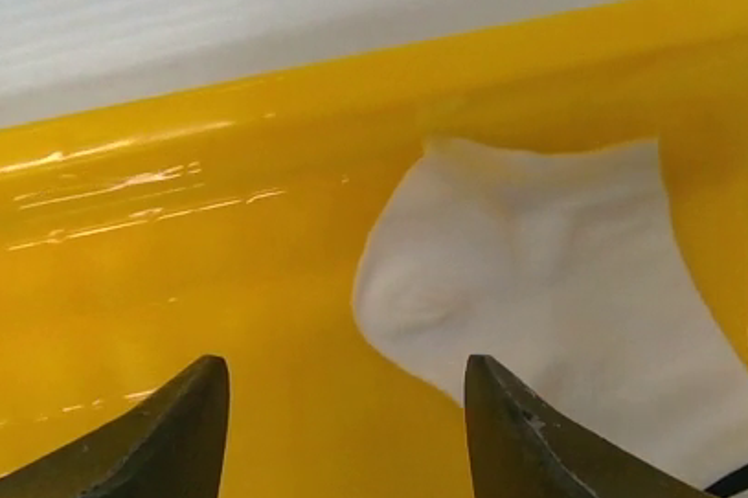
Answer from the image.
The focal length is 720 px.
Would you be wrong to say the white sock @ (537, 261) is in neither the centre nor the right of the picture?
yes

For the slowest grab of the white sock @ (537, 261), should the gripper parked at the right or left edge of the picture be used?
left

